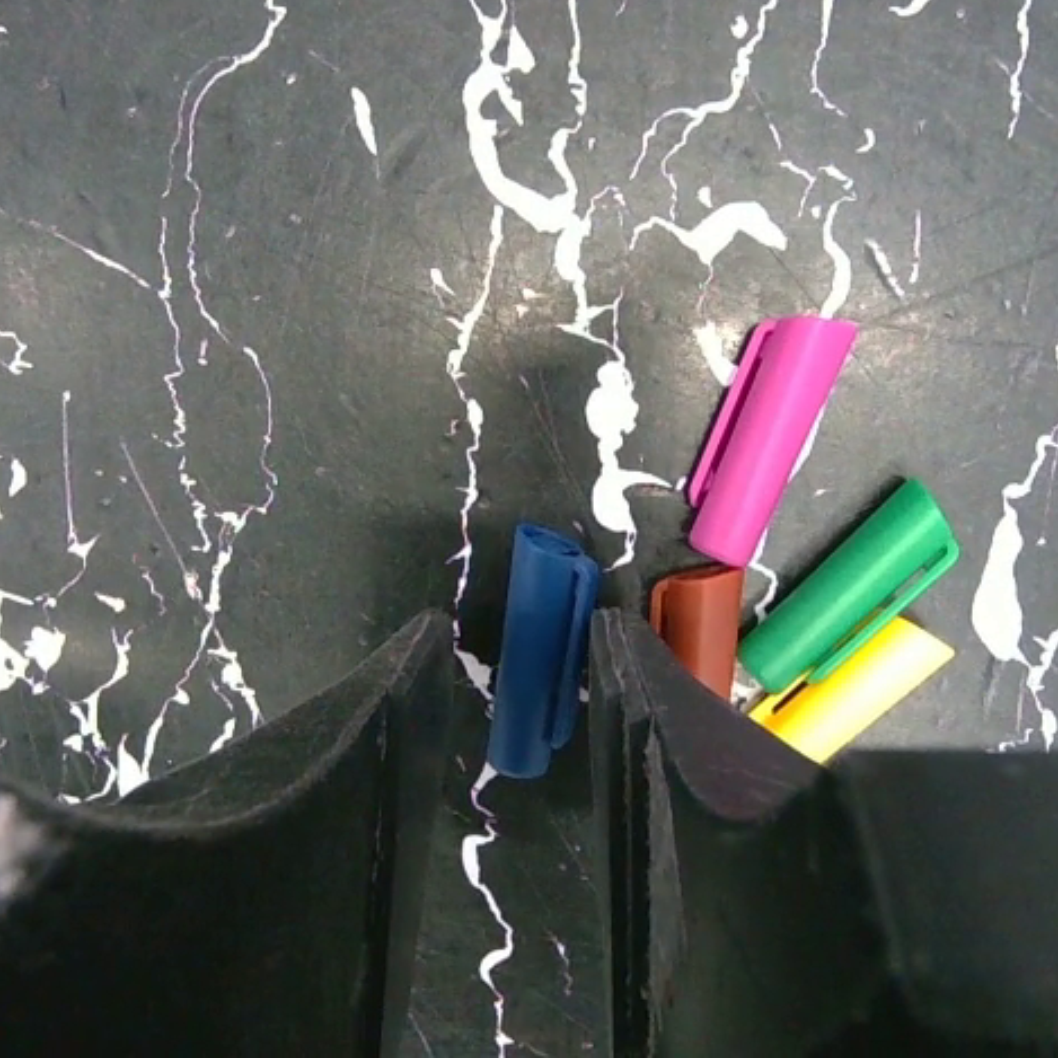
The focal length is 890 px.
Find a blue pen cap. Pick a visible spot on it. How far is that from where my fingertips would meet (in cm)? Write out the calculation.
Where the fingertips would meet: pixel (519, 625), depth ≈ 14.9 cm
Blue pen cap: pixel (553, 574), depth ≈ 14.6 cm
Forward = object depth - fingertip depth = 14.6 - 14.9 = -0.3 cm
Right of the fingertips ≈ 0.6 cm
Down from the fingertips ≈ -0.9 cm
Total distance = √(forward² + right² + down²) = √((-0.3)² + 0.6² + (-0.9)²) = 1.1 cm
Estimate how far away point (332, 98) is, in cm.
14.2
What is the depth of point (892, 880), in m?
0.032
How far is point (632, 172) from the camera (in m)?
0.143
